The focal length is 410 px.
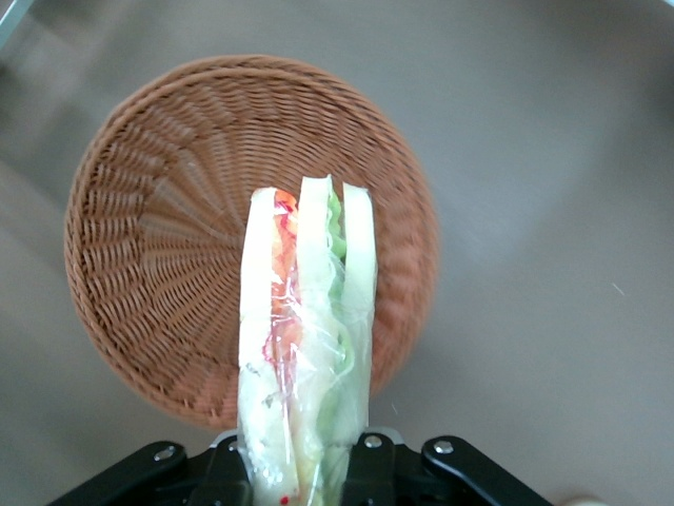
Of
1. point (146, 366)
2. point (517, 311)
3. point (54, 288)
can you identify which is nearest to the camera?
point (146, 366)

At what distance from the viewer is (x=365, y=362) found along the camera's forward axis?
126 mm

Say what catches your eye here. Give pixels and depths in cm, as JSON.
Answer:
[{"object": "sandwich", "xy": [306, 347], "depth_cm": 11.8}]

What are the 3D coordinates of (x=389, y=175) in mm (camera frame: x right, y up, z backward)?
(38, 65, -319)

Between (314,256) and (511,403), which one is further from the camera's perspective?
(511,403)

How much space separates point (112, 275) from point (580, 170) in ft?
1.350

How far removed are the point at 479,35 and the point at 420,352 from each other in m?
0.280

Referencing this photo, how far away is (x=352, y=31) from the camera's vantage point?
13.90 inches

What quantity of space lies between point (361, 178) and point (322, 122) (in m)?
0.056

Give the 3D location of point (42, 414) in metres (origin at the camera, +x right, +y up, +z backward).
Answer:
(-0.289, -0.151, -0.395)

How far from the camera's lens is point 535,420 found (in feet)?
1.205

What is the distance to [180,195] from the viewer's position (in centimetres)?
35.7

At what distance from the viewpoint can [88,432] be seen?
39.3 centimetres

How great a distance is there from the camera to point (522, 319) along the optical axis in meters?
0.362

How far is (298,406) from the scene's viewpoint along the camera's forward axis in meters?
0.111

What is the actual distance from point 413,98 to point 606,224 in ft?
0.654

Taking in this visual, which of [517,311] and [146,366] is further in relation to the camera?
[517,311]

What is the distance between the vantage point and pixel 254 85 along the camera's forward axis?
317 millimetres
